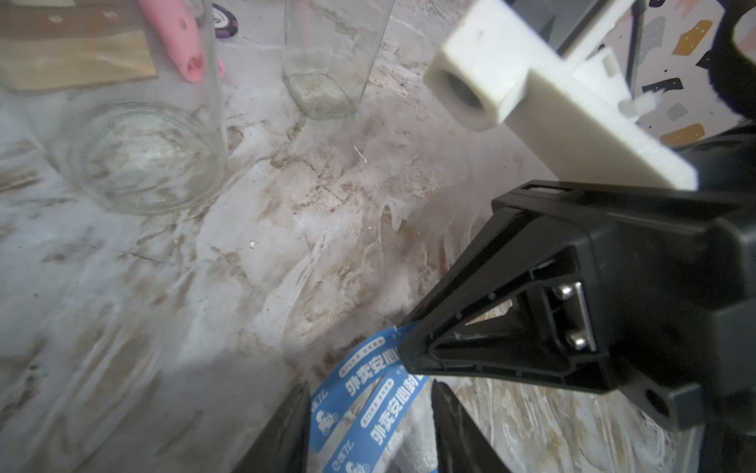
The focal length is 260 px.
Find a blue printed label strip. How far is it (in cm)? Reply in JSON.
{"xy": [374, 357], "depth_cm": 12.2}
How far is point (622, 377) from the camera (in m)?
0.093
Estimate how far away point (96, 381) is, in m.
0.105
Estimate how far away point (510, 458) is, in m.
0.154
